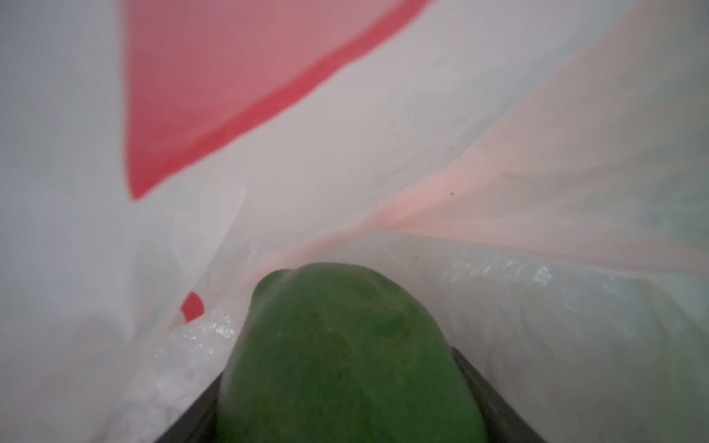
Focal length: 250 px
I want to know how far the surface at (498, 231) is from the surface at (202, 292). (in meters) Just the number. -> 0.146
From this vantage point, how far off is the surface at (149, 294)? (in meters) Just the number. -> 0.133
Order the surface at (72, 108) and the surface at (548, 159) by distance to the camera: which is closest? -> surface at (548, 159)
Give an estimate of the distance between the surface at (72, 108) and the surface at (71, 305). (in meters) Just the number. -> 0.157
In this photo, does the surface at (226, 32) lie less than 0.45 meters from the point the shot was taken from? -> Yes.
Between the surface at (71, 305) and the surface at (498, 231), which is nearer the lens? -> surface at (498, 231)
Tell me the distance from the viewpoint to the surface at (202, 292). (in meters) Just the number. -> 0.127
